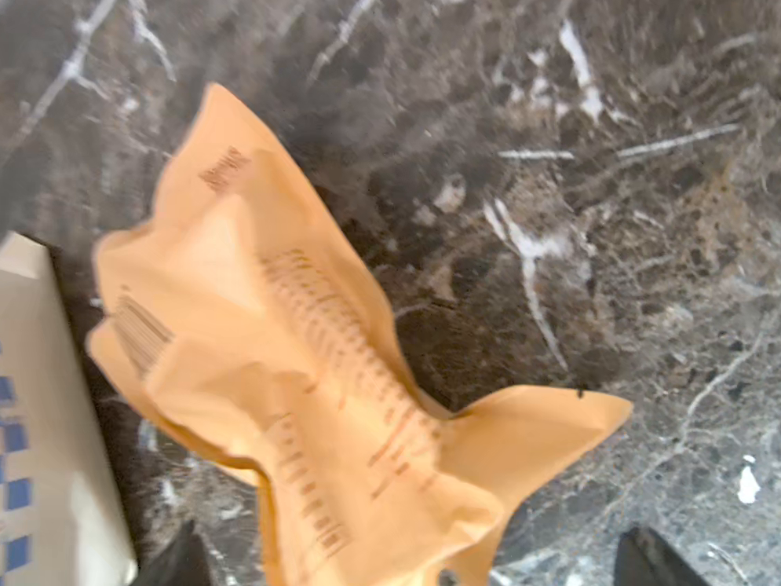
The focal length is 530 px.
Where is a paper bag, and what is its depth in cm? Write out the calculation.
Pixel: (241, 342)
Edge pixels: (97, 276), (487, 579)
Apparent span = √((487 - 97)² + (579 - 276)²) = 494 px
Actual span ≈ 20.8 cm
Depth = focal length × actual span / apparent span = 530 × 20.8 / 494 = 22.3 cm
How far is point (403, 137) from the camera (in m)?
0.242
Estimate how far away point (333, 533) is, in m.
0.177
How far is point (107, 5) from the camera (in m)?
0.343
